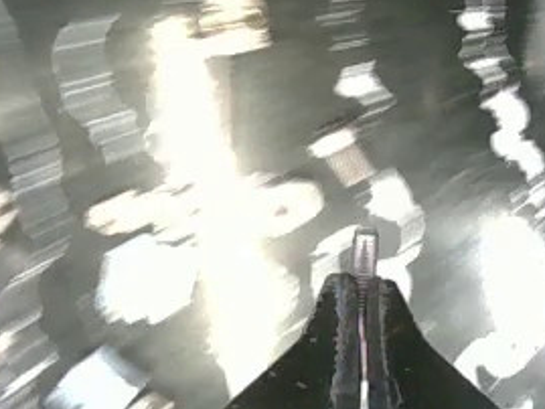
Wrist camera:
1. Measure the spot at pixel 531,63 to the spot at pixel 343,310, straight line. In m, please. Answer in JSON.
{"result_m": 0.109}
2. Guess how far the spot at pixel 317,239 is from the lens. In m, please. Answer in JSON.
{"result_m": 0.232}
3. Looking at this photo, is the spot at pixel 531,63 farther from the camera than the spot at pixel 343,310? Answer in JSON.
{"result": true}
